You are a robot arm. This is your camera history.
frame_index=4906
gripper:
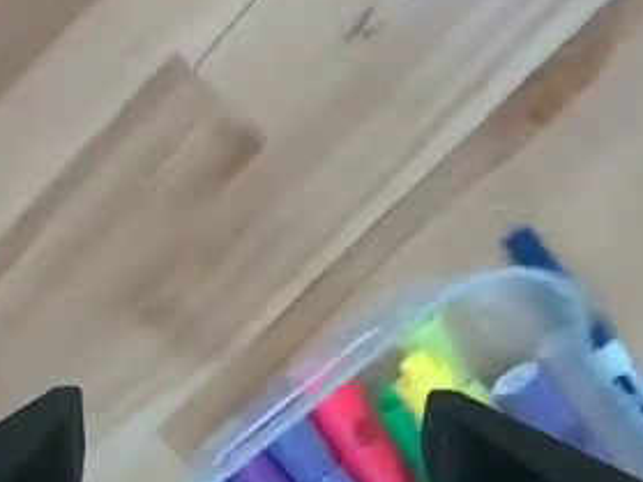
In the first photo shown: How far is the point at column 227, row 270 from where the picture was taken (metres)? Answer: ~0.260m
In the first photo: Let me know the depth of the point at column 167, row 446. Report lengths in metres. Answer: ~0.261m
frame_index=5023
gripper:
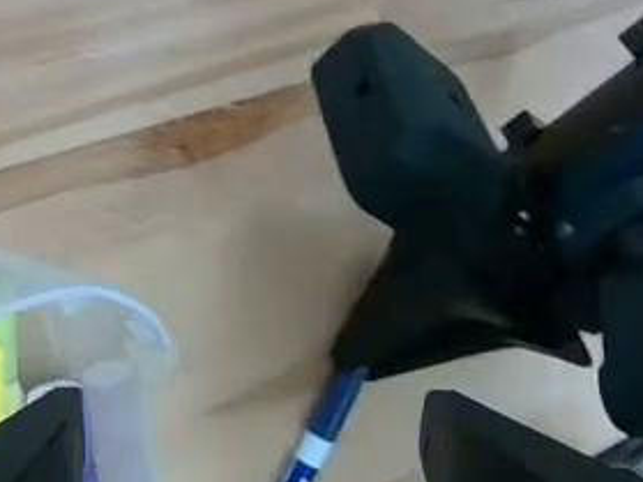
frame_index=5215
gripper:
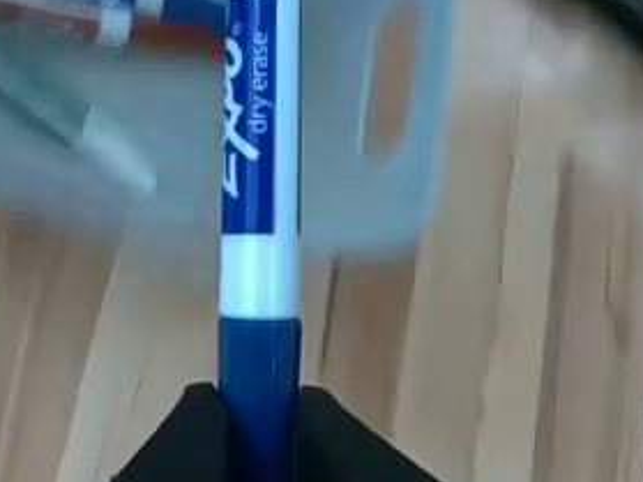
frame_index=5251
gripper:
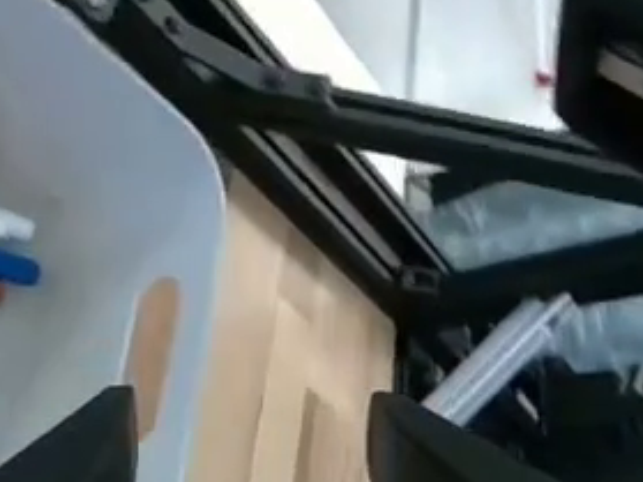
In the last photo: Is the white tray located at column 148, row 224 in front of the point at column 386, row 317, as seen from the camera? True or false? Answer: True
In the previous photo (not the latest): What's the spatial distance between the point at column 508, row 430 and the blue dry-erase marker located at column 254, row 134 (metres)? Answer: ~0.284m
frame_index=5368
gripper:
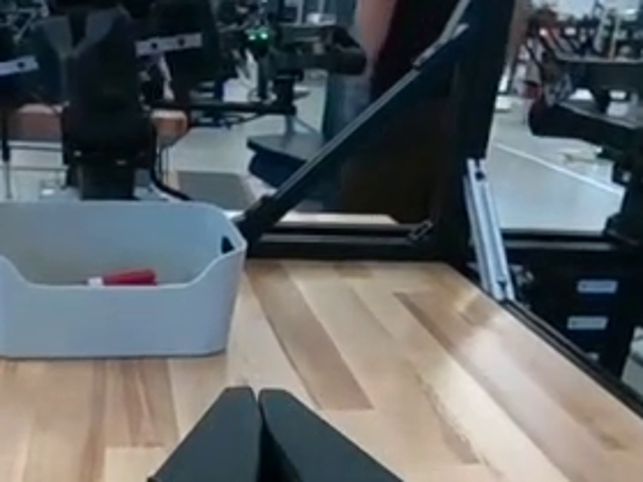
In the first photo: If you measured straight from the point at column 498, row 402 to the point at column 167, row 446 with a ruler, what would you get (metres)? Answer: ~0.116m
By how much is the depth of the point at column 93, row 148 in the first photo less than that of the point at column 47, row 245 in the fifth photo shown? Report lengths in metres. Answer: 0.357m
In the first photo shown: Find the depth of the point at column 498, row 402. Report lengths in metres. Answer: ~0.258m
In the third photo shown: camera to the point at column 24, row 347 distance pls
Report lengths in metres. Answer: ~0.214m
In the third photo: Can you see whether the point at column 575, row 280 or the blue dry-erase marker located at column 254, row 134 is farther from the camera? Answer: The point at column 575, row 280
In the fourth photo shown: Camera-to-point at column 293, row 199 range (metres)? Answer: ~0.414m
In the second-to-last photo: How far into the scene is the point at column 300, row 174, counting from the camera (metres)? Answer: ~0.415m
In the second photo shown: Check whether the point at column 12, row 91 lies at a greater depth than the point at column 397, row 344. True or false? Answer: False
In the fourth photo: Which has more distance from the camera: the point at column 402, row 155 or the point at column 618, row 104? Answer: The point at column 402, row 155
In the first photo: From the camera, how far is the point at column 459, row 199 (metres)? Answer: ~0.267m
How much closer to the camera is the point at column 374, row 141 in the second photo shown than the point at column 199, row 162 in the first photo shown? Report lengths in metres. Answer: 0.044m
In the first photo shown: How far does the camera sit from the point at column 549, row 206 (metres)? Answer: ~0.270m
